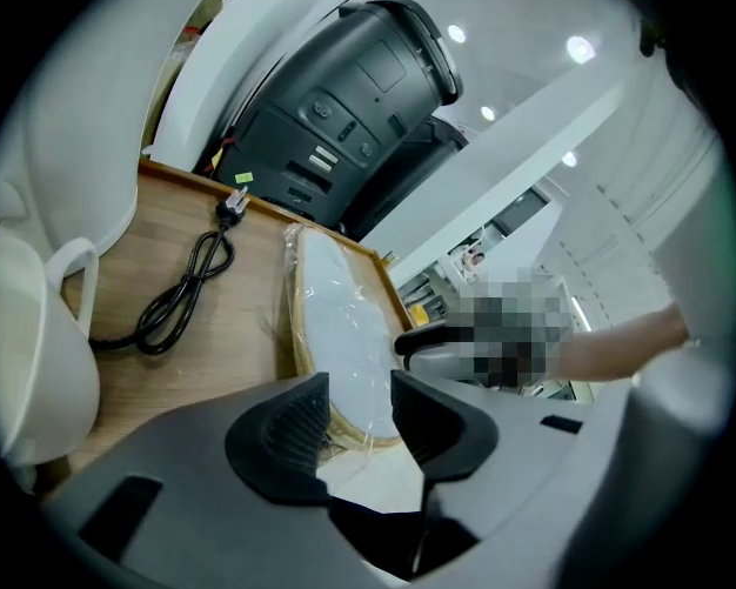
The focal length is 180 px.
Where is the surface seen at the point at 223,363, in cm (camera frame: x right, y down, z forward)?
(-10.6, 5.3, 10.5)

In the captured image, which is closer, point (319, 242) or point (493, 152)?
point (319, 242)

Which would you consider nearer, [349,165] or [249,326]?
[249,326]

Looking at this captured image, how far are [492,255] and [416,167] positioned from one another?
5.13 metres

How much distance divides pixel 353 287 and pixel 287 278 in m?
0.08

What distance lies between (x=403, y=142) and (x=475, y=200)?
2.244 ft

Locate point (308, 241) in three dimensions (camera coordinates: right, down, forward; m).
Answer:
(-0.078, -0.069, 0.218)

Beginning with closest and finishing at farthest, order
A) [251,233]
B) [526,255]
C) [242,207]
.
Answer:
[242,207], [251,233], [526,255]

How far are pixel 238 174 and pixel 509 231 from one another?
658.0 centimetres

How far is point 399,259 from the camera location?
709 mm

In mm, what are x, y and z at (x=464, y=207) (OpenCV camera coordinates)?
(356, -316, 562)

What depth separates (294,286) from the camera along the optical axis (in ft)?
0.56

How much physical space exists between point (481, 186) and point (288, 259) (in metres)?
0.70

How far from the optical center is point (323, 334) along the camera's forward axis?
0.15 meters

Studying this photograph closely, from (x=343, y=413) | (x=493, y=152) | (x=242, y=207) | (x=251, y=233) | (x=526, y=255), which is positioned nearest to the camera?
(x=343, y=413)

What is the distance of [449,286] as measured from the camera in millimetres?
801

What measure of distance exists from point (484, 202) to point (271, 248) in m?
0.73

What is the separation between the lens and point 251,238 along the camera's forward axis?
178 millimetres

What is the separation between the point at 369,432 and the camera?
0.12m

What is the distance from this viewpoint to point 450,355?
14.3cm

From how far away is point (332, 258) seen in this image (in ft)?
0.76

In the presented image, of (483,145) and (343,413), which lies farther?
(483,145)

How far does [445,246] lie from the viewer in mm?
727
